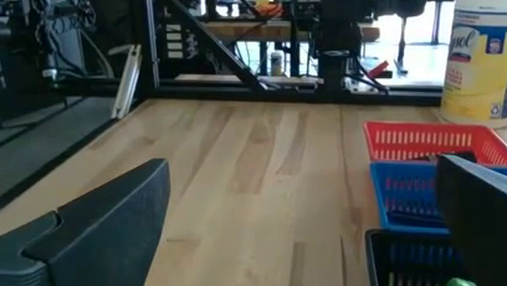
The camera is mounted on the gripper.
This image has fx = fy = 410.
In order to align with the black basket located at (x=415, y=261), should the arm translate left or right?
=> right
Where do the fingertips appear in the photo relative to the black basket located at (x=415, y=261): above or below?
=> above
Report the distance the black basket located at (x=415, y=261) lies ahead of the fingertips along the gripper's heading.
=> about 6.0 inches
